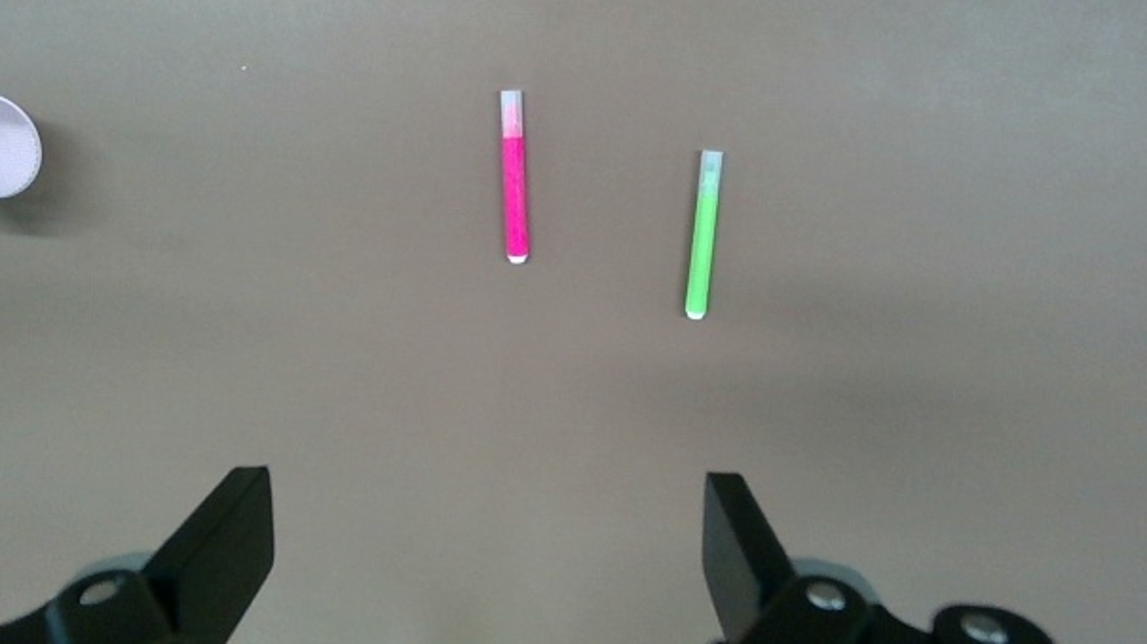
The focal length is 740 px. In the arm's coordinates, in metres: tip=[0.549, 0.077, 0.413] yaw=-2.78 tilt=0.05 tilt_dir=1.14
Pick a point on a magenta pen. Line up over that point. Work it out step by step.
Magenta pen: at (515, 192)
Spot straight below the gripper: (542, 221)
Offset right in the image ≈ -0.019 m
Offset up in the image ≈ 0.024 m
Image right, in the arm's axes = (cos(yaw), sin(yaw)) = (cos(-2.78), sin(-2.78)) = (-0.935, -0.354)
Image up, in the arm's axes = (-sin(yaw), cos(yaw)) = (0.354, -0.935)
Move = offset right × image right + offset up × image up = -0.019 × (-0.935, -0.354) + 0.024 × (0.354, -0.935) = (0.026, -0.016) m
Goal = tip + move = (0.549, 0.077) + (0.026, -0.016) = (0.575, 0.061) m
Length of the move = √(0.026² + (-0.016)²) = 0.031 m
Lined up to begin with (within 0.02 m)? 0.031 ≥ 0.02, so no
